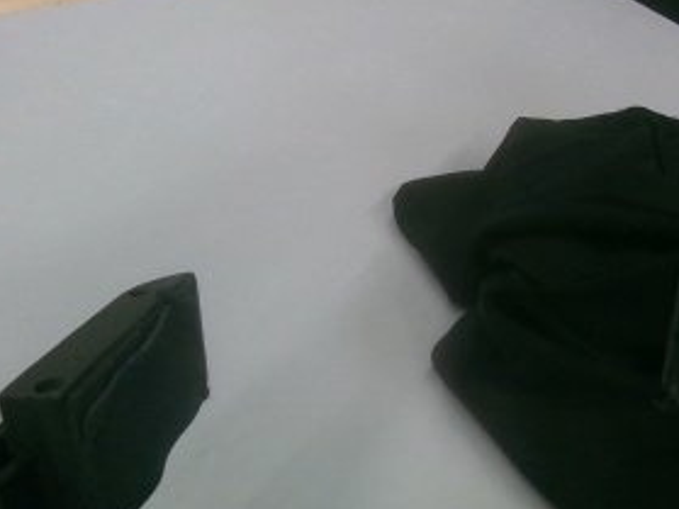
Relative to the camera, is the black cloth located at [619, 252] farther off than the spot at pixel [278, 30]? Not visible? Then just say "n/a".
Nope.

